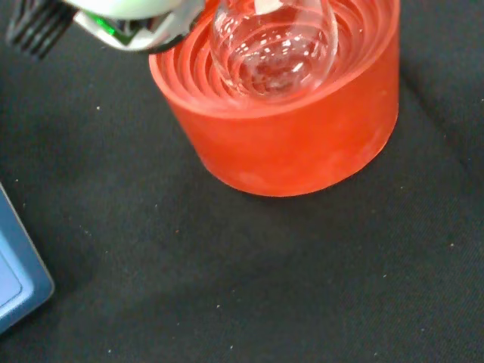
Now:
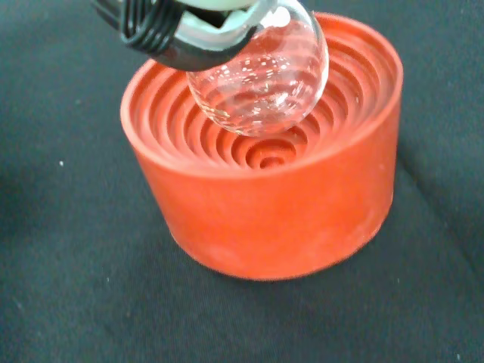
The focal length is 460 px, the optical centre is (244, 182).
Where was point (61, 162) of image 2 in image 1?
[98, 107]
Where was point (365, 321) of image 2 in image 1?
[373, 223]
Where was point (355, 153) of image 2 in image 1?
[358, 83]
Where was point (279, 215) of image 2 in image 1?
[296, 143]
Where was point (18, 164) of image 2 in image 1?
[60, 111]
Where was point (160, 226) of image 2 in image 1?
[193, 158]
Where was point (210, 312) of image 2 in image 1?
[244, 226]
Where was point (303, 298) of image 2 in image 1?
[321, 208]
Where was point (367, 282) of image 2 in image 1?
[374, 191]
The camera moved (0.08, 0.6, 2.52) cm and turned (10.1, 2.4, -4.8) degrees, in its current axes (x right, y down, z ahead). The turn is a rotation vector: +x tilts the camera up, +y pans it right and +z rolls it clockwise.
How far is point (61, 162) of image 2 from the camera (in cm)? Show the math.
Same point in image 1: (98, 107)
Lens distortion: small
Corrected for the turn = (98, 107) rotated by (-10.1, -2.4, 4.8) degrees = (82, 175)
Parallax in x = 82 - 61 = 21 px
Pixels from centre = 82 - 244 = -162 px
Depth = (focal length * move right - pixels from centre * move ahead) / parallax = (460 * 0.08 - (-162) * 2.52) / 21 = (36.8 - (-408.24)) / 21 = 445.04 / 21 = 21.2 cm
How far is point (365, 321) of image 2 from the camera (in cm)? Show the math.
Same point in image 1: (373, 223)
Lens distortion: small
Corrected for the turn = (373, 223) rotated by (-10.1, -2.4, 4.8) degrees = (349, 316)
Parallax in x = 349 - 365 = -16 px
Pixels from centre = 349 - 244 = 105 px
Depth = (focal length * move right - pixels from centre * move ahead) / parallax = (460 * 0.08 - 105 * 2.52) / (-16) = (36.8 - 264.6) / (-16) = -227.8 / (-16) = 14.2 cm
